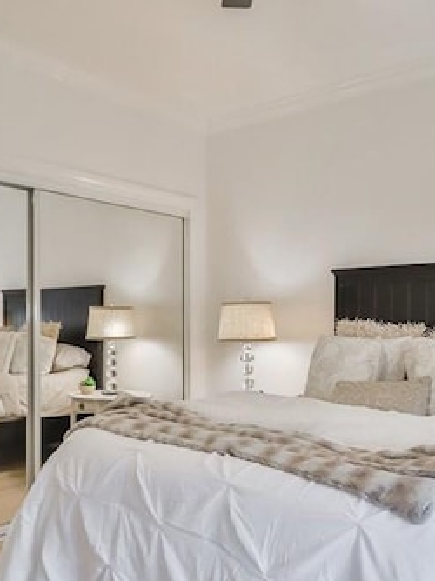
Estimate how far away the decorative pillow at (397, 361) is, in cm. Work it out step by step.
Opposite edges: (382, 339), (420, 339)
True span ≈ 19.0 cm
Span in the image = 420 − 382 = 38 px
Focal length ≈ 580 px
Distance = focal length × true span / span in the image = 580 × 19.0 / 38 = 290.0 cm
